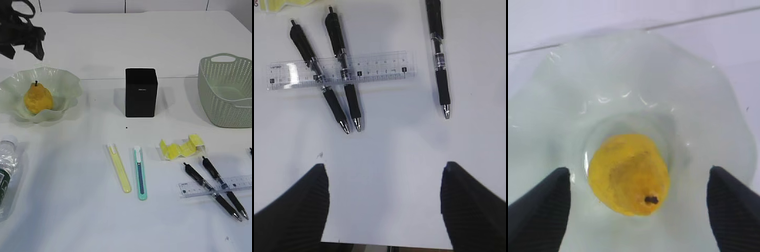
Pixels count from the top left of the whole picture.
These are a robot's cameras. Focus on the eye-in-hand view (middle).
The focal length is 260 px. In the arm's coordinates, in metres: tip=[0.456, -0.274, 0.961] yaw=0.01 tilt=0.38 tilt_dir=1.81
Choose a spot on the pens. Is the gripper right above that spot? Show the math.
Pens: pixel (344, 78)
Going straight down, the gripper lands at: (393, 130)
Error right in the image: about -0.053 m
Error up in the image: about 0.059 m
Image right, in the arm's axes = (cos(yaw), sin(yaw)) = (cos(0.01), sin(0.01)) = (1.000, 0.010)
Image up, in the arm's axes = (-sin(yaw), cos(yaw)) = (-0.010, 1.000)
Move = error right * image right + error up * image up = -0.053 * (1.000, 0.010) + 0.059 * (-0.010, 1.000) = (-0.054, 0.058) m
Goal = tip + move = (0.456, -0.274) + (-0.054, 0.058) = (0.402, -0.216) m
Distance to move = sqrt((-0.054)^2 + 0.058^2) = 0.079 m
Lined up (within 0.02 m)? 0.079 >= 0.02, so no
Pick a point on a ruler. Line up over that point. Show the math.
Ruler: pixel (373, 66)
Going straight down, the gripper lands at: (393, 130)
Error right in the image: about -0.022 m
Error up in the image: about 0.072 m
Image right, in the arm's axes = (cos(yaw), sin(yaw)) = (cos(0.01), sin(0.01)) = (1.000, 0.010)
Image up, in the arm's axes = (-sin(yaw), cos(yaw)) = (-0.010, 1.000)
Move = error right * image right + error up * image up = -0.022 * (1.000, 0.010) + 0.072 * (-0.010, 1.000) = (-0.023, 0.072) m
Goal = tip + move = (0.456, -0.274) + (-0.023, 0.072) = (0.433, -0.202) m
Distance to move = sqrt((-0.023)^2 + 0.072^2) = 0.076 m
Already lined up (within 0.02 m)? 0.076 >= 0.02, so no
